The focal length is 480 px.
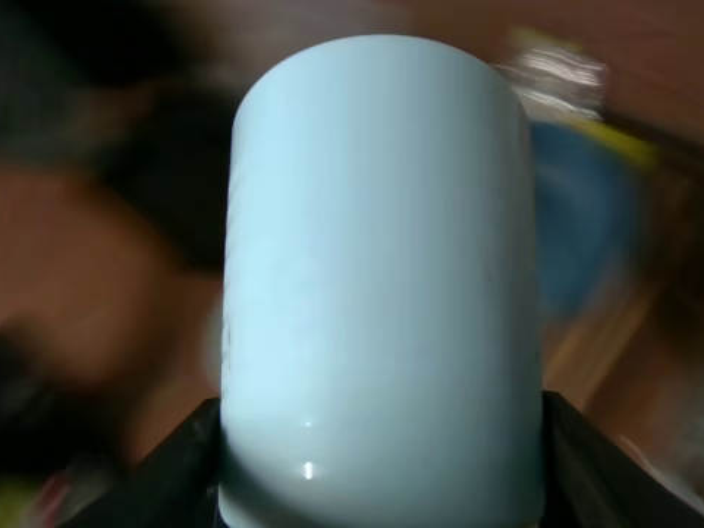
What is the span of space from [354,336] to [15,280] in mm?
713

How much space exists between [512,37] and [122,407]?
1.913ft

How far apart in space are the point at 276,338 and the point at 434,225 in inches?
1.32

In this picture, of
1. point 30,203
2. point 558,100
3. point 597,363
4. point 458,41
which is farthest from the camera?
point 30,203

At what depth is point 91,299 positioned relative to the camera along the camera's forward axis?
1.902ft

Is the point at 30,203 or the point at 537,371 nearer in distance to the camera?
the point at 537,371

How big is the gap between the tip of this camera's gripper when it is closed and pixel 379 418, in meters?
0.02

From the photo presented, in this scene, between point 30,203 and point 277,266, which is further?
point 30,203

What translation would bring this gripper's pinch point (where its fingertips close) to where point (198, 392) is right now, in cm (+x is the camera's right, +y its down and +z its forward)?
(-15.4, 8.9, 37.7)

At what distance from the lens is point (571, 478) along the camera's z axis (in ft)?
0.25

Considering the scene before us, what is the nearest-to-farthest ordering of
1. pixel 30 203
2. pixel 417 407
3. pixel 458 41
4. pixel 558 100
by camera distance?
pixel 417 407, pixel 558 100, pixel 458 41, pixel 30 203

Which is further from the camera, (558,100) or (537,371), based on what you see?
(558,100)

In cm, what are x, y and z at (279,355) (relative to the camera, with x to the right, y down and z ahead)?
(-1.2, 1.5, 8.2)

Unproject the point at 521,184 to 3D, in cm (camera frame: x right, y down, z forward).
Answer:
(3.5, -1.7, 9.6)

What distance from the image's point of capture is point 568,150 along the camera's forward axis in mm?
402

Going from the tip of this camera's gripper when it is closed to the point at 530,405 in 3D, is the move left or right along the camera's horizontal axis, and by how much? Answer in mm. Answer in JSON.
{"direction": "right", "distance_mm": 25}

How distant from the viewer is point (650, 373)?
1.099 ft

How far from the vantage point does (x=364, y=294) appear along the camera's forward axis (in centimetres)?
8.0

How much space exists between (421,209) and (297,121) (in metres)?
0.03

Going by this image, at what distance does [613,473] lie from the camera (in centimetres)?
6.7

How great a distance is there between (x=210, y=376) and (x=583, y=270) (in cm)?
35.7

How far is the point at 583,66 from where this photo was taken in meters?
0.44

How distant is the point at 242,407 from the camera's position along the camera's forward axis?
0.277 feet

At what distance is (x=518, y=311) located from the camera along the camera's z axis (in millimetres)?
87

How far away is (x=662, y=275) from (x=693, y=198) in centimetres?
7.7

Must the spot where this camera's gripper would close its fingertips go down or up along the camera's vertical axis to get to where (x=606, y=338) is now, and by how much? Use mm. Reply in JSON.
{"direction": "down", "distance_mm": 24}

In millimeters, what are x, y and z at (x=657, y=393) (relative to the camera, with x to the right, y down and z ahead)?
(223, 95, 328)
